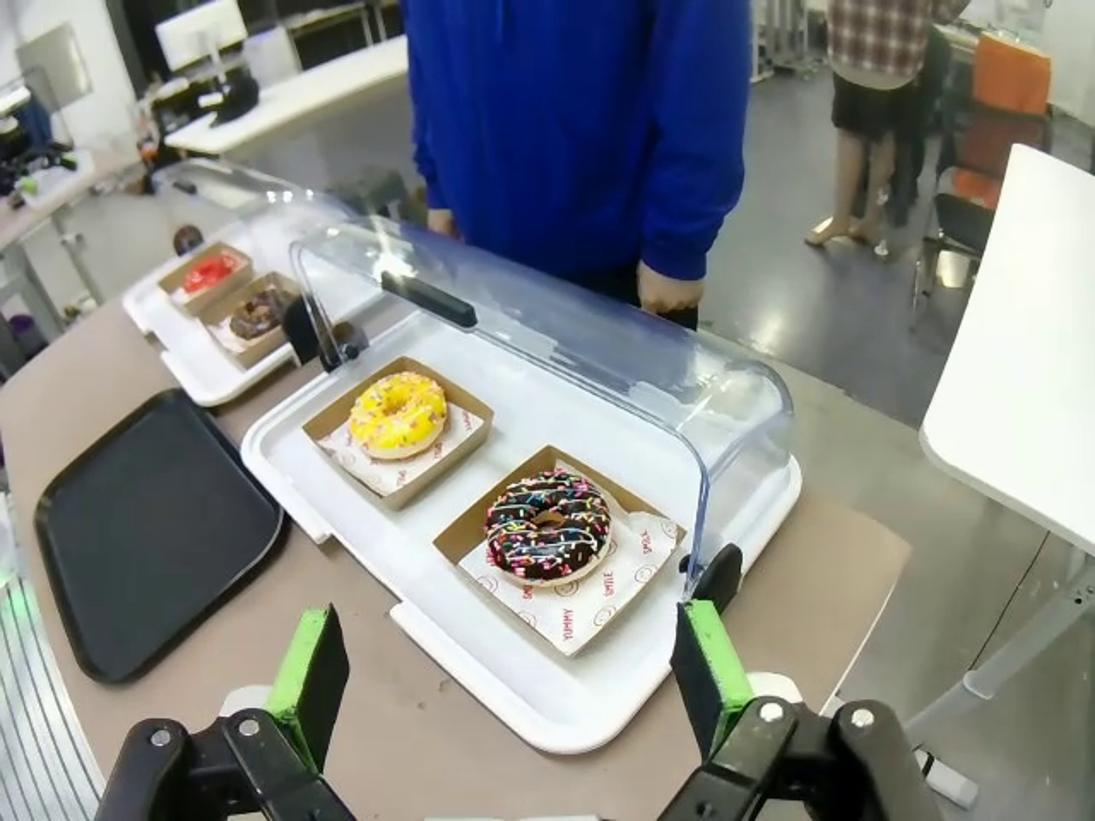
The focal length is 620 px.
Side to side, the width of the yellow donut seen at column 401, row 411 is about 9 cm.
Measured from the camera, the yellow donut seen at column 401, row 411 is 55 cm away.
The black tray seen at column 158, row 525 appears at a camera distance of 53 cm.
